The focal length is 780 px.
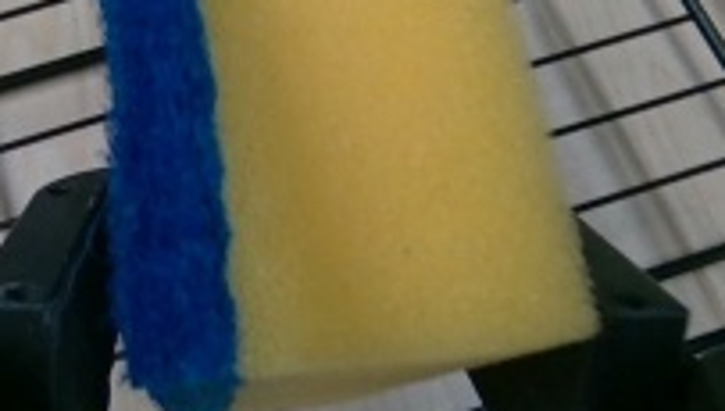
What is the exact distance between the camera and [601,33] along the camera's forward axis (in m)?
0.238

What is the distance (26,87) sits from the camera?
0.208 meters

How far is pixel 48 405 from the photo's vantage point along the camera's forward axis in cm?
6.9

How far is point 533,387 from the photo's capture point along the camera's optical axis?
8.7 centimetres

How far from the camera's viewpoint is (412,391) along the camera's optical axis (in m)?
0.199

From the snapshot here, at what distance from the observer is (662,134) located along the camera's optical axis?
231mm

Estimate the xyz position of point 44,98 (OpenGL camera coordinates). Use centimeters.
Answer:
(-9.0, 3.0, -20.7)

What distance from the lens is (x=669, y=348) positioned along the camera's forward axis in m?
0.078

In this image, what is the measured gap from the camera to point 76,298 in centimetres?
7.4

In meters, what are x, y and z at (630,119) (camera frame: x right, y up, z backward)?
(0.072, 0.024, -0.231)

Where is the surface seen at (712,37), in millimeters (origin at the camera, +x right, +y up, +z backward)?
(81, 40, -200)

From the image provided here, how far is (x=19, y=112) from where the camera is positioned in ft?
0.673
